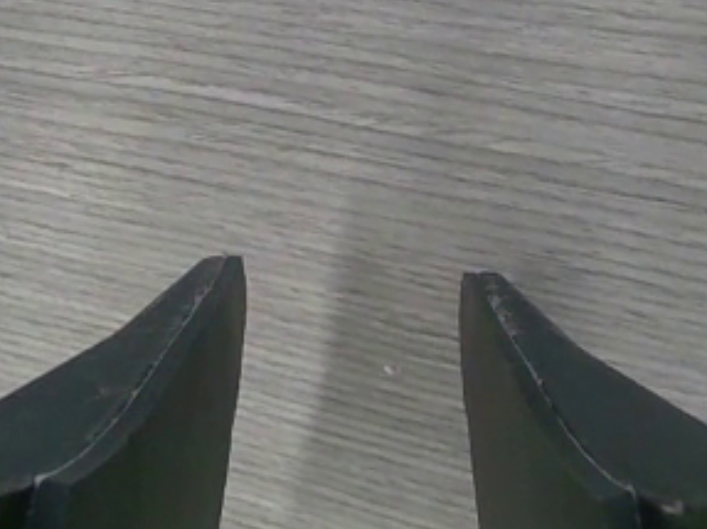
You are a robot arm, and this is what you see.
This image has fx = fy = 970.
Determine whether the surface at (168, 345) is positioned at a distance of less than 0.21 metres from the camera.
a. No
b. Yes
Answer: b.
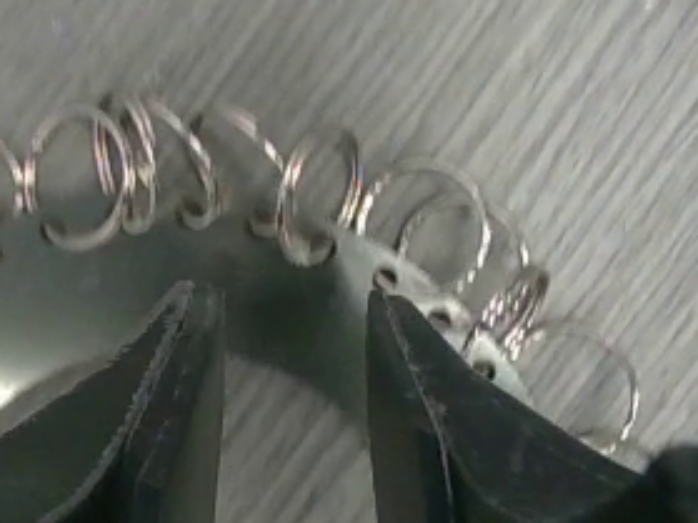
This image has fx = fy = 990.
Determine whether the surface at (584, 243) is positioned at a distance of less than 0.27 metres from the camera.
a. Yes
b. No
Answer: a.
